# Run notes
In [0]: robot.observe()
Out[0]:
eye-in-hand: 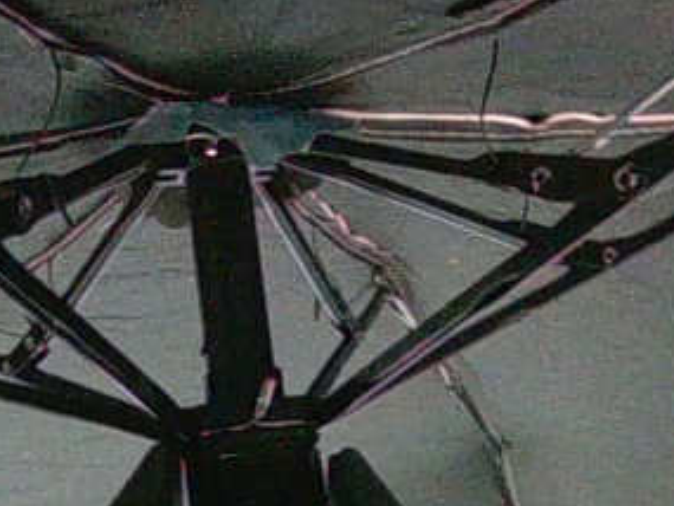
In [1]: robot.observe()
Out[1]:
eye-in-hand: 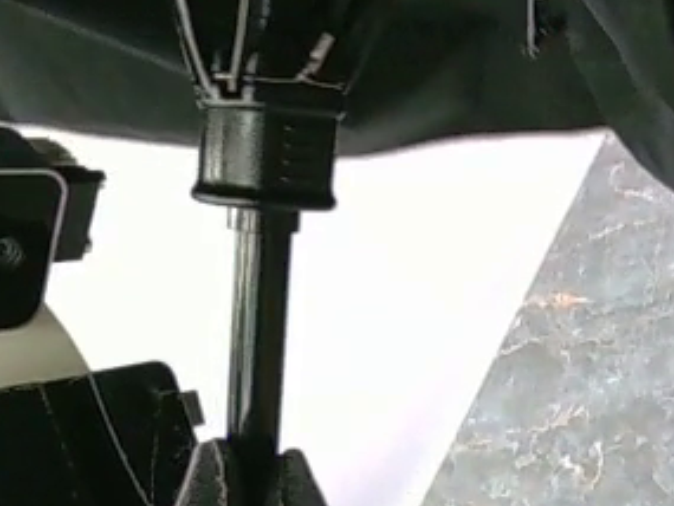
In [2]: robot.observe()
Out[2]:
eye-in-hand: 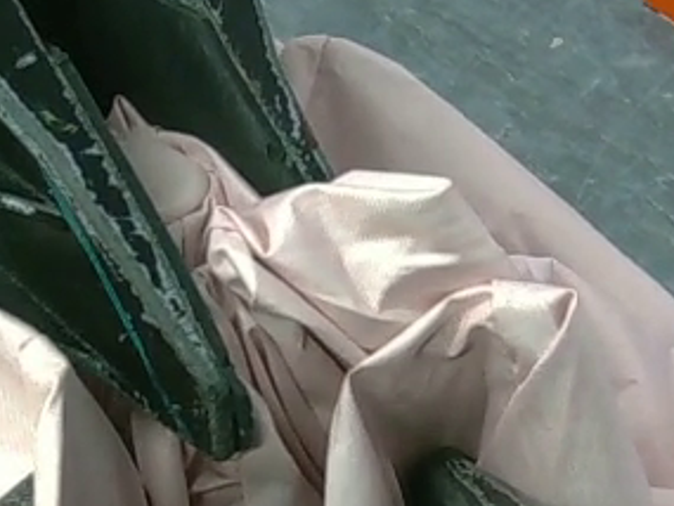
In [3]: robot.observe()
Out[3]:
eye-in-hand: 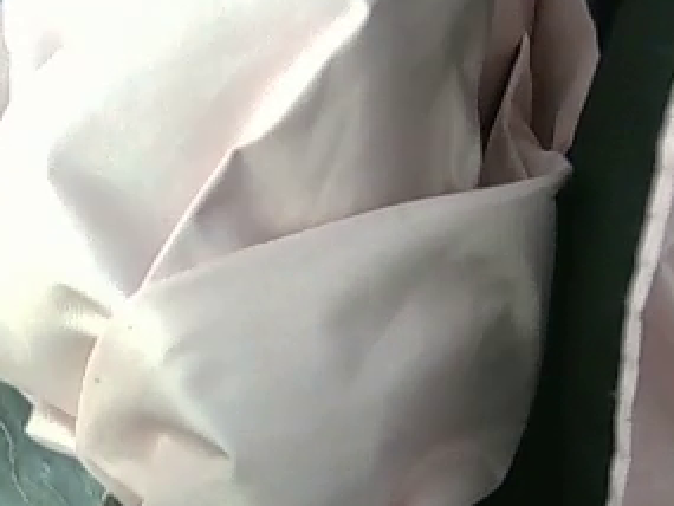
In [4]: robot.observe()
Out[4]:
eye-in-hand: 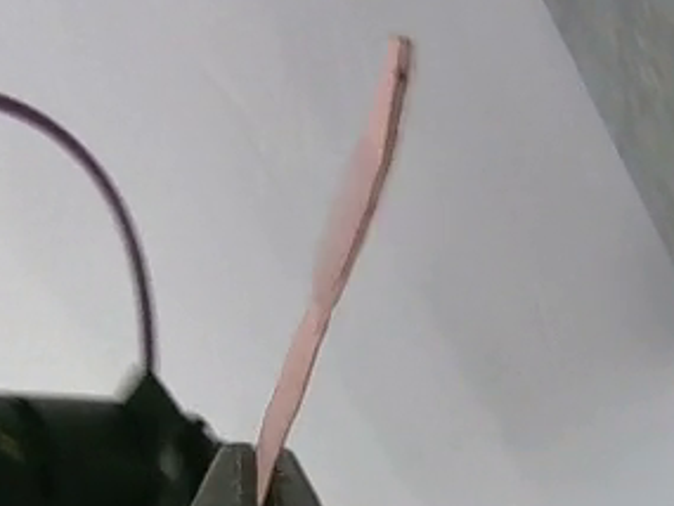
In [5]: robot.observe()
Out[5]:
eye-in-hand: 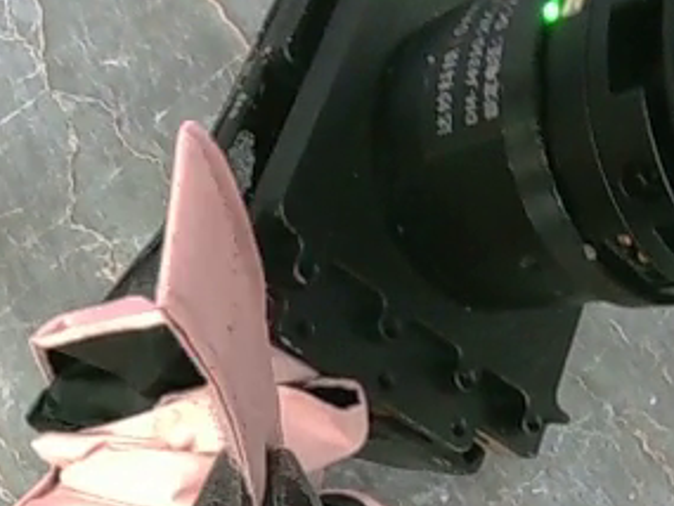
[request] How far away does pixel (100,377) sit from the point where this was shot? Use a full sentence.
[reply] Seen from the camera, pixel (100,377) lies at a depth of 16.5 centimetres.
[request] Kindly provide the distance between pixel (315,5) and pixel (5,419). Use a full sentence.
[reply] Pixel (315,5) and pixel (5,419) sit about 14.3 centimetres from each other.
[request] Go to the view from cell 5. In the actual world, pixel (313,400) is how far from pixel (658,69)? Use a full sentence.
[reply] The 3D distance between pixel (313,400) and pixel (658,69) comes to 7.7 centimetres.
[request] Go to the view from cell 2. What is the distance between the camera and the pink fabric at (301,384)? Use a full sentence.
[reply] Along the camera's viewing axis, the pink fabric at (301,384) is 11.7 centimetres out.
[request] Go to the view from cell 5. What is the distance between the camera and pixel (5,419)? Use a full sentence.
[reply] Pixel (5,419) has a depth from the camera of 24.8 centimetres.
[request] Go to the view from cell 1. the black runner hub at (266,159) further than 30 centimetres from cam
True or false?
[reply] false
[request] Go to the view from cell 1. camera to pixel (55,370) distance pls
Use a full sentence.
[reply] The scene depth at pixel (55,370) is 20.5 centimetres.
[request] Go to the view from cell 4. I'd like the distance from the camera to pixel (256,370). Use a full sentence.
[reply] The depth of pixel (256,370) is 70.3 centimetres.
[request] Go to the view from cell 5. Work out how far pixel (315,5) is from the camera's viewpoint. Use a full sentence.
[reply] The range from the camera to pixel (315,5) is 18.2 centimetres.
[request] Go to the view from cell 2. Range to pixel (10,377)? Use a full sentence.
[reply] In camera coordinates, pixel (10,377) has a depth of 13.0 centimetres.
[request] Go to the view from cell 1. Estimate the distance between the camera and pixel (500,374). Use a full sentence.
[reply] The camera sees pixel (500,374) at a depth of 67.6 centimetres.
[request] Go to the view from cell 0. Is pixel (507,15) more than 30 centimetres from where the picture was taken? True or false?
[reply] false
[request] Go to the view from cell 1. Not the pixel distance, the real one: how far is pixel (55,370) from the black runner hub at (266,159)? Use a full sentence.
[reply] The actual distance between pixel (55,370) and the black runner hub at (266,159) is close to 10.1 centimetres.
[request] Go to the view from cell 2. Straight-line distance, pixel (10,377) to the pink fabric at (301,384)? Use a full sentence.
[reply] A straight line from pixel (10,377) to the pink fabric at (301,384) would be 4.4 centimetres long.
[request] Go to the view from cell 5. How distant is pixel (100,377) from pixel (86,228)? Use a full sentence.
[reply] A straight line from pixel (86,228) to pixel (100,377) would be 10.7 centimetres long.
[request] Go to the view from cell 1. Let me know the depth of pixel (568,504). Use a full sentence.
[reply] From the lens, pixel (568,504) is about 55.3 centimetres away.
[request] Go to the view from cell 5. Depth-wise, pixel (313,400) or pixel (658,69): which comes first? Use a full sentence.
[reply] Between pixel (313,400) and pixel (658,69), the lens is nearest to pixel (658,69).
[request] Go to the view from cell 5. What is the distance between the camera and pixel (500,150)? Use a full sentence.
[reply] Looking through the camera, pixel (500,150) is about 14.2 centimetres away.
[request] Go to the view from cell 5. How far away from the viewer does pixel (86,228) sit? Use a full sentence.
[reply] Pixel (86,228) lies at roughly 26.4 centimetres from the camera.
